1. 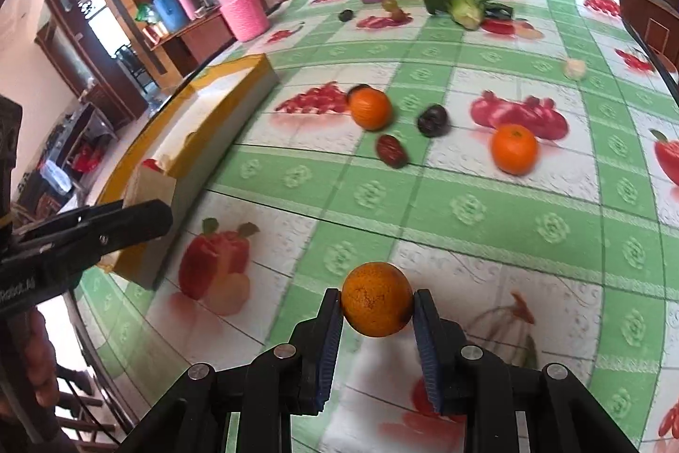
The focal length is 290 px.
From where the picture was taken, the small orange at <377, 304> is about 10.4 cm away.
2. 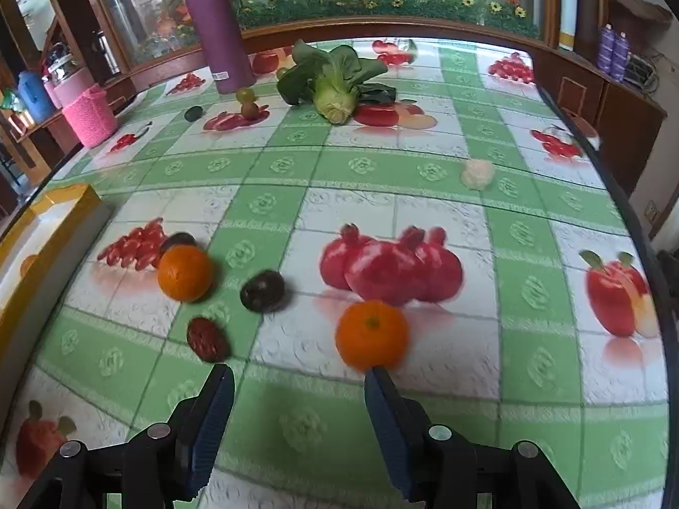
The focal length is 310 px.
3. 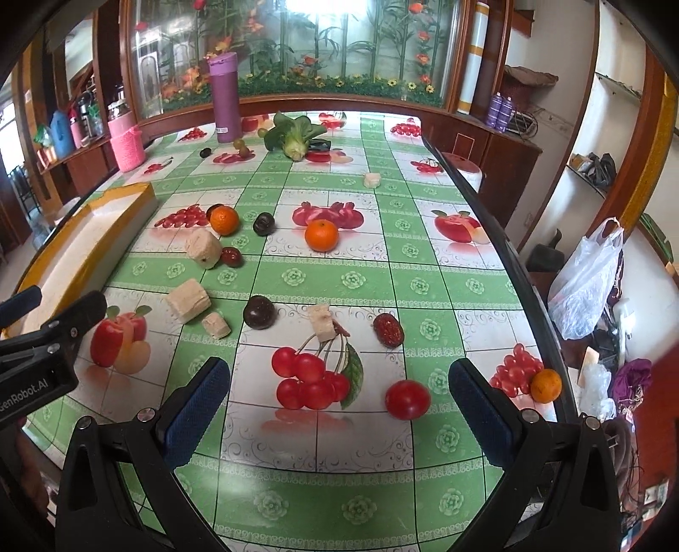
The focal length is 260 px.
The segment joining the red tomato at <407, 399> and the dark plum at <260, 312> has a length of 12.8 cm.
